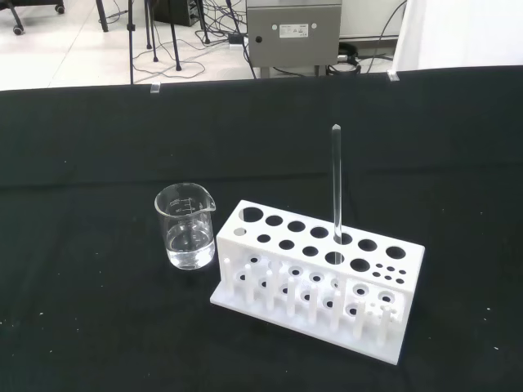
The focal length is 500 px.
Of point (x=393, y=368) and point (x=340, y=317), point (x=340, y=317) is higher.
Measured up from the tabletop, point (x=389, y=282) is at 4 inches.
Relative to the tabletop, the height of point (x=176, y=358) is 0 inches.
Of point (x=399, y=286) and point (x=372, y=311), point (x=372, y=311) is lower.
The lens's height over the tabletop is 20 inches.
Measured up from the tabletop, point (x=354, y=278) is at 3 inches.
